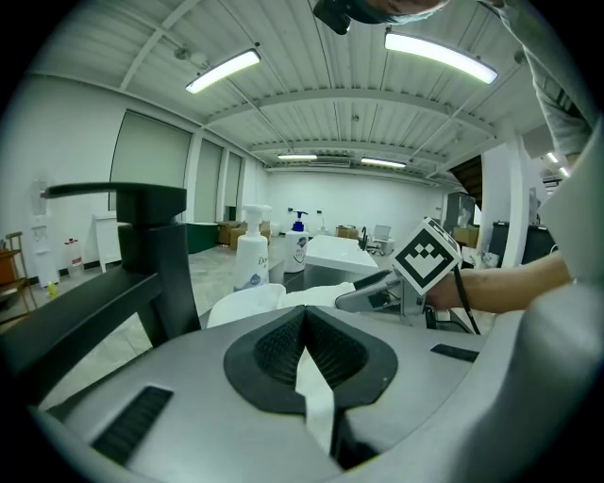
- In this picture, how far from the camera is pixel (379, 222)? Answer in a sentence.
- The depth is 4.52 meters.
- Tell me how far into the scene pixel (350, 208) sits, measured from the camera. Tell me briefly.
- Close to 4.73 meters.
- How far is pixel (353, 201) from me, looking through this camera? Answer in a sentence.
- Its depth is about 4.67 meters.
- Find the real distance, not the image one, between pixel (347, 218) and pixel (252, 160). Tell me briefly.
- Roughly 3.80 meters in a straight line.
